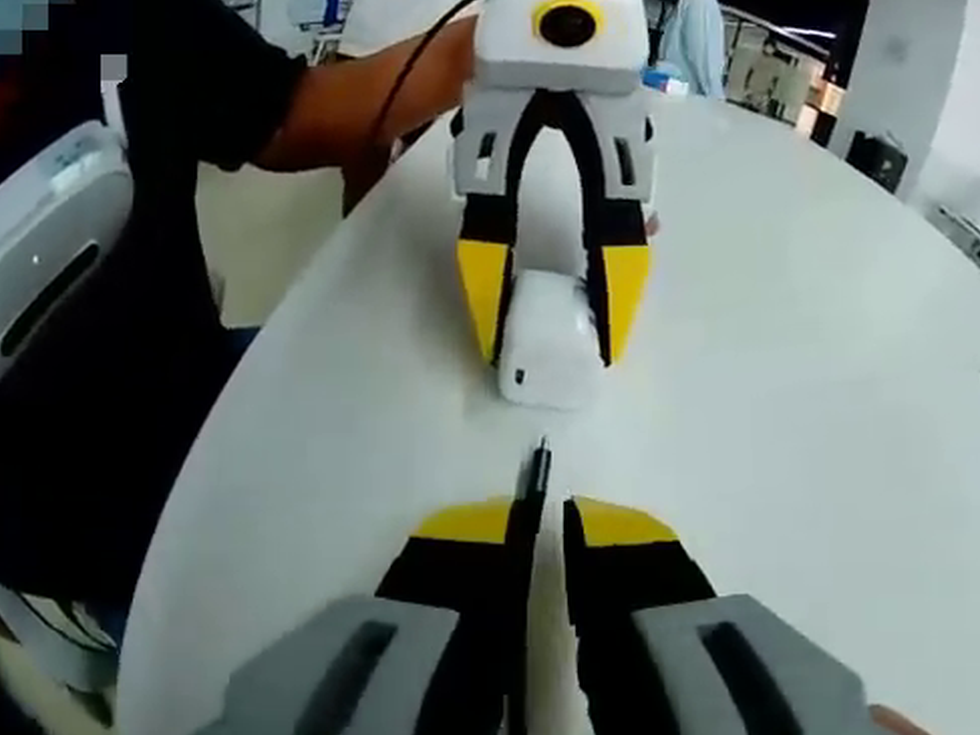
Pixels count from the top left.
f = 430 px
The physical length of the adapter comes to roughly 5.6 centimetres.
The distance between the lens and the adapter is 16.1 centimetres.
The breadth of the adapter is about 3.7 centimetres.
